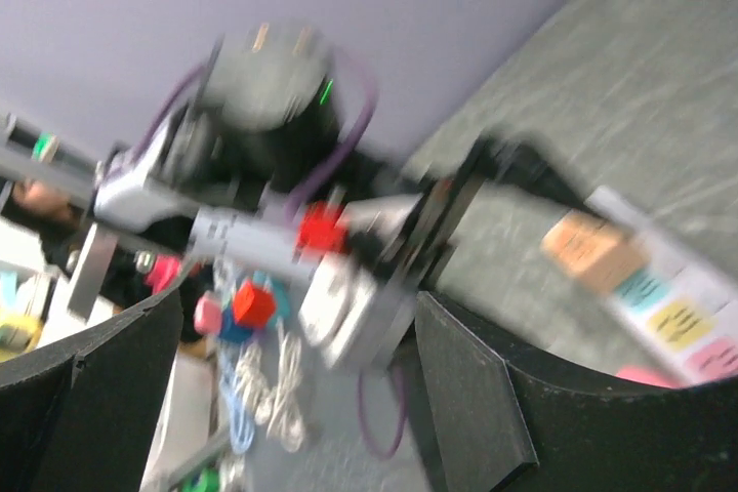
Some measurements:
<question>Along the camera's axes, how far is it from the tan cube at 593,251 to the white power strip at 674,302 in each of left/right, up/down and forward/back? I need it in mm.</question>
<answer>64 millimeters to the right, 44 millimeters down and 11 millimeters back.</answer>
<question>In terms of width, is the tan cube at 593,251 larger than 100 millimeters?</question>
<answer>No.</answer>
